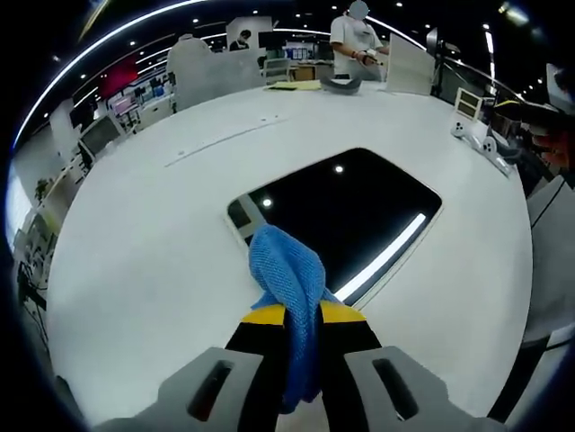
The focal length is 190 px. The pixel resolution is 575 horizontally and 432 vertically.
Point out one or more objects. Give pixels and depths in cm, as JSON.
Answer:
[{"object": "blue cleaning cloth", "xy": [289, 270], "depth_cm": 11.7}, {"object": "white counter", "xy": [153, 234], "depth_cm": 18.3}]

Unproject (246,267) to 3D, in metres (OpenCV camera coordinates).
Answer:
(-0.044, 0.041, 0.156)

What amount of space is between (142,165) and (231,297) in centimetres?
40.6

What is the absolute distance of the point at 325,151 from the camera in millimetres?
279

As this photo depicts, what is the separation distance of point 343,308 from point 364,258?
7.0 centimetres

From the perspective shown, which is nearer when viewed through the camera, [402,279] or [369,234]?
[402,279]

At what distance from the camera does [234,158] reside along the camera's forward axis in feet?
0.911

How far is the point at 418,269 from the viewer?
0.473 feet

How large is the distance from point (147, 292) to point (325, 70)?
16.728 ft

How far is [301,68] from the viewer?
136.45 inches

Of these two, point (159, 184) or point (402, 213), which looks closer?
point (402, 213)

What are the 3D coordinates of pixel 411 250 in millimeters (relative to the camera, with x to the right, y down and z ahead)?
(108, 29, 155)

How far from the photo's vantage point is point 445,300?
120 millimetres

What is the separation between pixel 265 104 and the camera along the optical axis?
50.0 cm

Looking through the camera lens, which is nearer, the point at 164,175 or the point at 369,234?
the point at 369,234

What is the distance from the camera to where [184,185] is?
0.242m

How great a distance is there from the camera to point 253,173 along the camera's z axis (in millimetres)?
247

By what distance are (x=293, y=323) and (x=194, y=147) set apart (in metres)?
0.379
